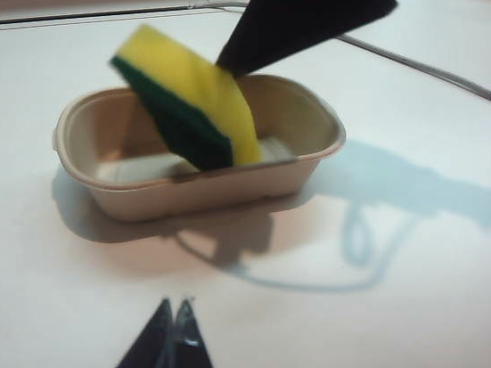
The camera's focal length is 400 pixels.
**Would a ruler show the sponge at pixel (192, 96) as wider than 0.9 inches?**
Yes.

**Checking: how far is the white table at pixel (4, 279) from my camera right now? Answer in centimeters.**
22.8

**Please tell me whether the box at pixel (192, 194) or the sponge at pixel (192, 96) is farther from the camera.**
box

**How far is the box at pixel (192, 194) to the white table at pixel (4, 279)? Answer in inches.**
4.5

